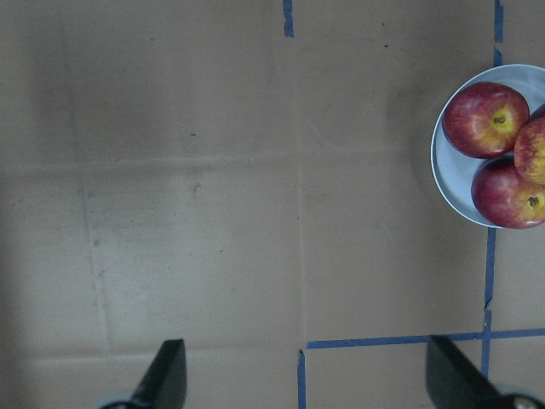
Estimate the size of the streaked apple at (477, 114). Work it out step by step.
Actual size ≈ 7.0 cm
Edges: (451, 100), (514, 135)
Size in the image = sqrt((514 - 451)^2 + (135 - 100)^2) = 72 px
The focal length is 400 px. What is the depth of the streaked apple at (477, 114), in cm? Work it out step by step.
Distance from the camera = focal length * actual size / size in the image = 400 * 7.0 / 72 = 38.9 cm
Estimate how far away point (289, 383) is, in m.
0.51
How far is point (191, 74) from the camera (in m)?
0.44
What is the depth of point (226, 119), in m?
0.45
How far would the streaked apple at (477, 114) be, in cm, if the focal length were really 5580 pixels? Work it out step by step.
Distance from the camera = focal length * actual size / size in the image = 5580 * 7.0 / 72 = 542.5 cm
